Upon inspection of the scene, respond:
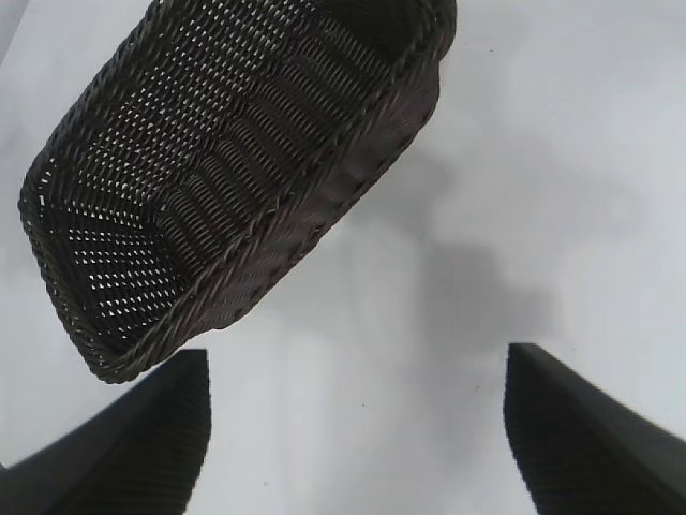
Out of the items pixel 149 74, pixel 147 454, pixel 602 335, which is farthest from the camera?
pixel 149 74

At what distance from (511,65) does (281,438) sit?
28.7 centimetres

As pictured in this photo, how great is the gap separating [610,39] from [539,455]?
0.318 metres

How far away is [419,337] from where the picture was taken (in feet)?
1.110

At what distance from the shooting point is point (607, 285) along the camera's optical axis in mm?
302

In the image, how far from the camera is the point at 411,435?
1.064 feet

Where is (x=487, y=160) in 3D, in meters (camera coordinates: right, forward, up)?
(0.090, 0.353, 0.055)

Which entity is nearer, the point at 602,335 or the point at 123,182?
the point at 602,335

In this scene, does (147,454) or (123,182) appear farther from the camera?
(123,182)

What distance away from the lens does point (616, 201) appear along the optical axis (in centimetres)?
31.3

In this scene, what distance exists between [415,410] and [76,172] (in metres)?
0.277

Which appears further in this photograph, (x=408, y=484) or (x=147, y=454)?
(x=408, y=484)

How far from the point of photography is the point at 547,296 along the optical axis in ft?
1.029

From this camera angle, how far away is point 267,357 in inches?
14.98

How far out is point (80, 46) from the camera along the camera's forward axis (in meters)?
0.588

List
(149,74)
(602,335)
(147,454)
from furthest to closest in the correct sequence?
(149,74)
(602,335)
(147,454)

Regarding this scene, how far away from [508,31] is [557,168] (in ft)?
0.355

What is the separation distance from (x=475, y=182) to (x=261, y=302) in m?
0.170

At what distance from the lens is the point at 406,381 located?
33.4 centimetres

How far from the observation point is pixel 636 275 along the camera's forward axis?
0.978 ft

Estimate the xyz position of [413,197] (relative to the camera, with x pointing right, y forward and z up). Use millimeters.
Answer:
(45, 368, 32)

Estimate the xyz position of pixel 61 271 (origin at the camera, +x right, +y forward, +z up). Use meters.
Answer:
(-0.183, 0.356, -0.017)

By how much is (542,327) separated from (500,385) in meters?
0.041
